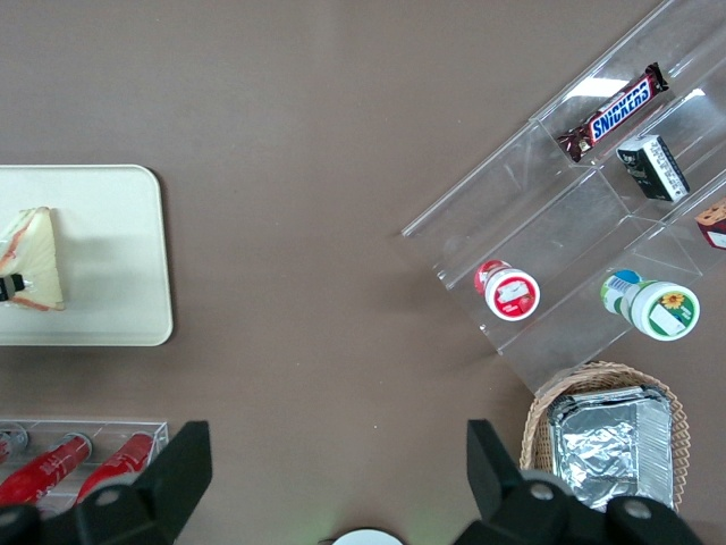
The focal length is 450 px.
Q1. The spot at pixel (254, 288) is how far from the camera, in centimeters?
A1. 63.6

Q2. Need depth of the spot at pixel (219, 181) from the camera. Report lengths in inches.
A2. 23.9

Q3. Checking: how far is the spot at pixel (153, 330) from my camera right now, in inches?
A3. 25.6

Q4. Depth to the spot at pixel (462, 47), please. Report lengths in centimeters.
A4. 56.1

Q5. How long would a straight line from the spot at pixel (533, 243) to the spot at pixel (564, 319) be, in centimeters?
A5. 10.7

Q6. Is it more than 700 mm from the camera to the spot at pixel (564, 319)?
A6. nope

